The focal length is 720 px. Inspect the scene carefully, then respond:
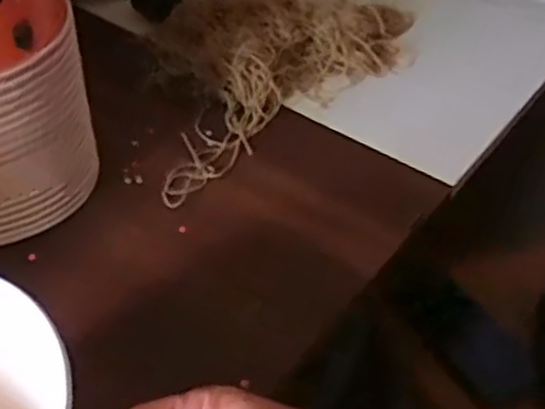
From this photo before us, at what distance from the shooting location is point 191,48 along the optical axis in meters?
0.69

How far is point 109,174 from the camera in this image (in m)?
0.59

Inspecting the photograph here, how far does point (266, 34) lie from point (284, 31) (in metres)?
0.03

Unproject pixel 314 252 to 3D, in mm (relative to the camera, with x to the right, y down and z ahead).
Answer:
(30, 35, 561)

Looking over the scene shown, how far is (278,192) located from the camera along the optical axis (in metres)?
0.58

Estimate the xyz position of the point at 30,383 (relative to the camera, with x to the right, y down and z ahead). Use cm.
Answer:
(-12.7, 9.2, 37.7)

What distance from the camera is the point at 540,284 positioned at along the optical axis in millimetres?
1029

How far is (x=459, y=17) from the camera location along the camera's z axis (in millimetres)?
906

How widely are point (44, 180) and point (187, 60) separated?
23.4cm

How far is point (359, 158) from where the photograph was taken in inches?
24.87

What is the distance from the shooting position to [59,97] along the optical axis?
49.6cm

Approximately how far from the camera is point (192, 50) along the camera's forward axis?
688mm

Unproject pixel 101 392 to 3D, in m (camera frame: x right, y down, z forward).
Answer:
(-0.110, 0.118, 0.462)

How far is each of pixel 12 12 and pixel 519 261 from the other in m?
0.80

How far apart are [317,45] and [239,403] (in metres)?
0.46

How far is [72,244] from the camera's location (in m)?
0.54
